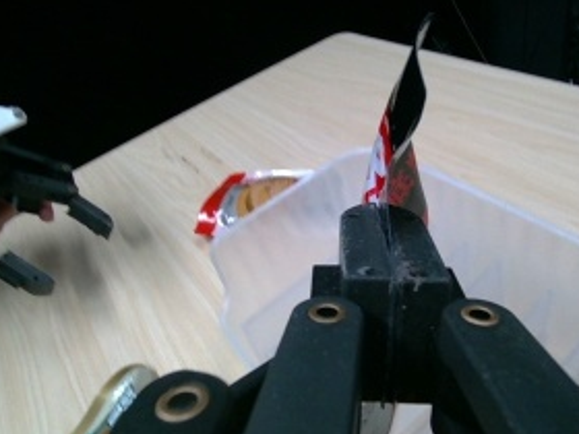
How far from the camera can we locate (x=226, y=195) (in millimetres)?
427

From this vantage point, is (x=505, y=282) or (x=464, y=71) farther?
(x=464, y=71)

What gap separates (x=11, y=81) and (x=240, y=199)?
715 millimetres

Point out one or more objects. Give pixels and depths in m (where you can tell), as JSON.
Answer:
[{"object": "packet", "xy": [402, 133]}, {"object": "container wall", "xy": [288, 238], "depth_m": 0.292}]

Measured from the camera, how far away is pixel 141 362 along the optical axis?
33.4 centimetres

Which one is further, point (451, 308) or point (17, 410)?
point (17, 410)

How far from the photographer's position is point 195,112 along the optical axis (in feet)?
2.050

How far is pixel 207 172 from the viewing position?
500 millimetres

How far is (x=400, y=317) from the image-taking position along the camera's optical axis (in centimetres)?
7.6

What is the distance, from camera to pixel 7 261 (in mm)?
337

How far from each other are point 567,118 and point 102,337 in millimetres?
448

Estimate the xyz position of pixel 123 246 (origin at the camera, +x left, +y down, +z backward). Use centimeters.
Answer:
(15.7, 2.8, -44.4)

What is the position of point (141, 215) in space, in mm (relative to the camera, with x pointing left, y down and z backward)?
(149, -1, -475)

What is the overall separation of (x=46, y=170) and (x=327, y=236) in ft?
0.818

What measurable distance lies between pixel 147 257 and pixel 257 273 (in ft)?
0.561

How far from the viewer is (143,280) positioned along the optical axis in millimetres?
400

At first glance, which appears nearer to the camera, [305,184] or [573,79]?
[305,184]

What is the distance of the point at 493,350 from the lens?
2.33 inches
